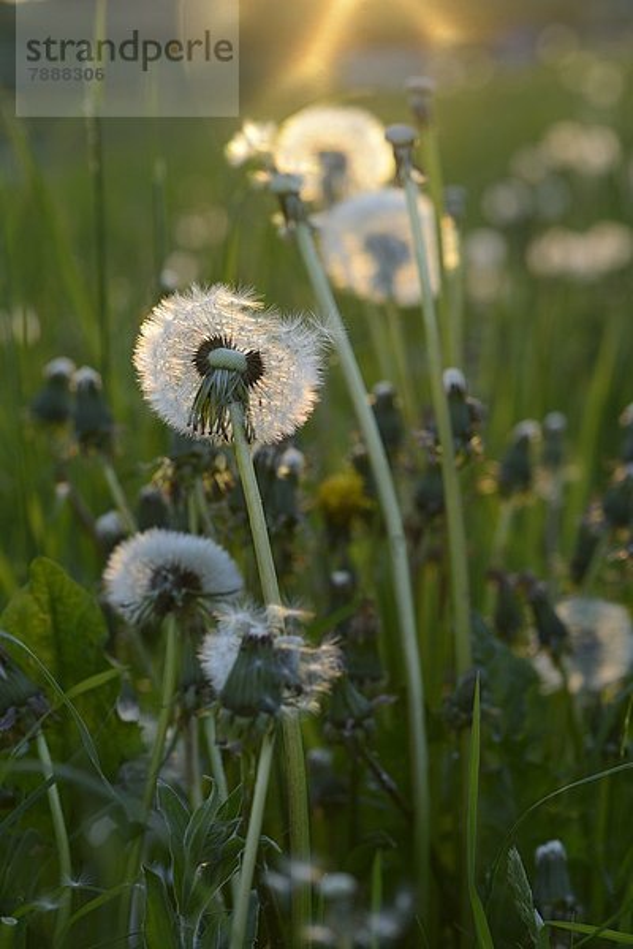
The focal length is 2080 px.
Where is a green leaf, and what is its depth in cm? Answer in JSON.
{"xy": [176, 834], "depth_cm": 47.6}
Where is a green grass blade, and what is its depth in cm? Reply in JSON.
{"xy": [472, 826], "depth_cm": 49.4}
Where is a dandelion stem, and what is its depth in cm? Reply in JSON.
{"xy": [391, 540], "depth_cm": 57.7}
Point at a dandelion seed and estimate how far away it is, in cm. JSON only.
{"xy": [228, 366], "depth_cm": 47.3}
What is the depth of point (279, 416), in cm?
49.2
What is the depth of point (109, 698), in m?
0.59
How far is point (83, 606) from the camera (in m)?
0.59
